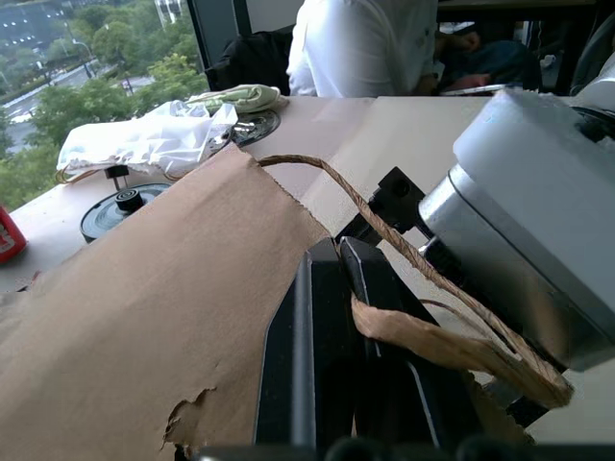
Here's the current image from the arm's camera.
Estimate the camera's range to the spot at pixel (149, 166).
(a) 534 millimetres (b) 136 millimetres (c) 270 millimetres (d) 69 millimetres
a
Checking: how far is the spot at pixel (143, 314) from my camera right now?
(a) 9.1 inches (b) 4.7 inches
b
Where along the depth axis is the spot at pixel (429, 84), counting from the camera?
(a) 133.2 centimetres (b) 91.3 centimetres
b
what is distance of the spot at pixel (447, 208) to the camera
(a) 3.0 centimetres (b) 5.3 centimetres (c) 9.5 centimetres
c
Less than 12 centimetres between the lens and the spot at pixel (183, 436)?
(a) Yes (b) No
a
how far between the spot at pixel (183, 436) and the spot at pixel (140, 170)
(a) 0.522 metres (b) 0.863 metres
a
